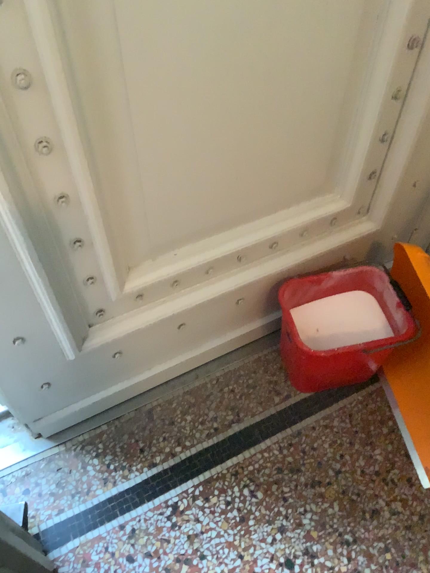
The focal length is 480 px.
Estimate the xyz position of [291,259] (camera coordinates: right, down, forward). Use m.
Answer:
(0.20, -0.05, 1.22)

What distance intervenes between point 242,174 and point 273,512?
789 mm

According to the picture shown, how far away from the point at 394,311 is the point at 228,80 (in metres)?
0.72

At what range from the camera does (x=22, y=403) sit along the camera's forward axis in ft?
3.74

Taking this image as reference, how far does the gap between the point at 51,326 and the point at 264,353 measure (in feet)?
2.15

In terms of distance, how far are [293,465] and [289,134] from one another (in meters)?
0.80

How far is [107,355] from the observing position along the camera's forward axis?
3.77ft

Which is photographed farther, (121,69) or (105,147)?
(105,147)

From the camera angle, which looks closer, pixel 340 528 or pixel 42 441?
pixel 340 528

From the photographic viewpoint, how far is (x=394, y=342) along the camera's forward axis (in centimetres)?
114

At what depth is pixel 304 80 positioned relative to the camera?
2.83ft

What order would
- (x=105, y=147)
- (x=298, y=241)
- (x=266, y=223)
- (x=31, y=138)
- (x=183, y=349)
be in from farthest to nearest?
(x=183, y=349), (x=298, y=241), (x=266, y=223), (x=105, y=147), (x=31, y=138)

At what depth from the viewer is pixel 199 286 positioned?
113 centimetres

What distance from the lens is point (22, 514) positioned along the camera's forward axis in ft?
3.68

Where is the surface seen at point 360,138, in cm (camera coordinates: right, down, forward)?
(32, -31, 103)

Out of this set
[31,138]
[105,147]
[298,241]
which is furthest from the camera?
[298,241]

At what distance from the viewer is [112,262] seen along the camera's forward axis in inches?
36.8

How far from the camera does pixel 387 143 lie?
3.61 feet

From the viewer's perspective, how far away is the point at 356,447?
1.23 metres

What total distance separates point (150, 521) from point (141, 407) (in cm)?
29

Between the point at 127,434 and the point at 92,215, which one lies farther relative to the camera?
the point at 127,434

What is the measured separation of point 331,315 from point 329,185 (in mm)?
365

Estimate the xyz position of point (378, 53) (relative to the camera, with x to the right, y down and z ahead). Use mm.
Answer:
(306, -422, 886)
